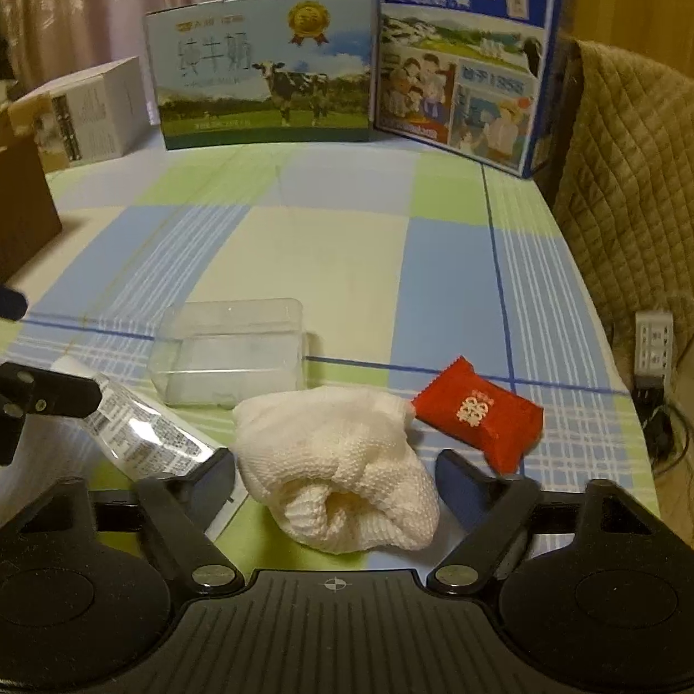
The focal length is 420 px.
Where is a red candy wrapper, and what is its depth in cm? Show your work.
Location: (466, 407)
Endpoints: (461, 440), (498, 386)
Span in pixels = √((498 - 461)² + (440 - 386)²) = 65 px
True span ≈ 3.3 cm
Depth = focal length · true span / span in pixels = 420 · 3.3 / 65 = 21.3 cm
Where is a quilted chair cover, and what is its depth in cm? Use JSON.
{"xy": [660, 179], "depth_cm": 43.3}
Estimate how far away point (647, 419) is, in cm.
52.4
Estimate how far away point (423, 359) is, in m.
0.246
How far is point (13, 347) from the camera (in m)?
0.253
